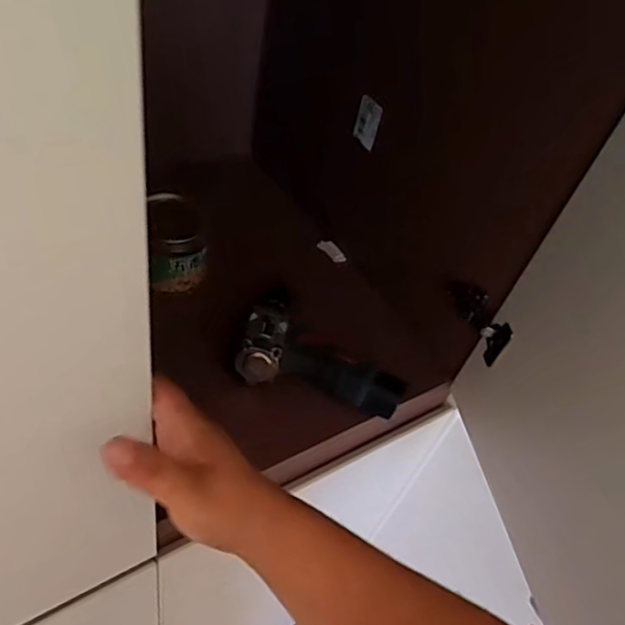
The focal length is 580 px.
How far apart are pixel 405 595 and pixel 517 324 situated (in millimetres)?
348

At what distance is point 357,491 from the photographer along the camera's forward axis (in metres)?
0.920

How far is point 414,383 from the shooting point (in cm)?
83.0

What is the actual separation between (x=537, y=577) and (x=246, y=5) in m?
0.906

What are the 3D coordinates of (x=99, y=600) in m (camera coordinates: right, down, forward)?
(-0.489, 0.665, 1.277)

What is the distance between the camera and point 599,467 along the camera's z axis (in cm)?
52.1

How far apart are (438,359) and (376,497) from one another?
0.266 meters

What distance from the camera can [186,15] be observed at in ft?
3.105

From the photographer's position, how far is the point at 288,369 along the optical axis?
0.715 metres

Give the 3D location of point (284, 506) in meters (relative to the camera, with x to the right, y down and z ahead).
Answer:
(-0.019, 0.136, 0.391)

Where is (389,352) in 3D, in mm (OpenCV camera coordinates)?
(115, 62, 854)

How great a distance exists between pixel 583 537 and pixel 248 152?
0.816m

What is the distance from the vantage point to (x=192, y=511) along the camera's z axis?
1.118 ft

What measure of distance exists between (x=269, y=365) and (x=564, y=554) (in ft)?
1.225

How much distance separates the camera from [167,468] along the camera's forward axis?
0.337m

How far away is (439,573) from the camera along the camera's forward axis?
837mm

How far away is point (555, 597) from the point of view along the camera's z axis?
1.909 feet
